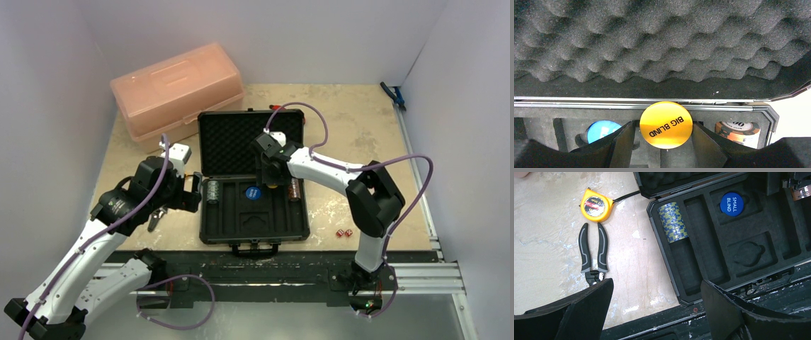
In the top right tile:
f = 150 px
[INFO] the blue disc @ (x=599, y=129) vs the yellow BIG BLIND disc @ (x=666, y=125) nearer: The yellow BIG BLIND disc.
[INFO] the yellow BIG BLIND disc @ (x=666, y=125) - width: 0.044m.
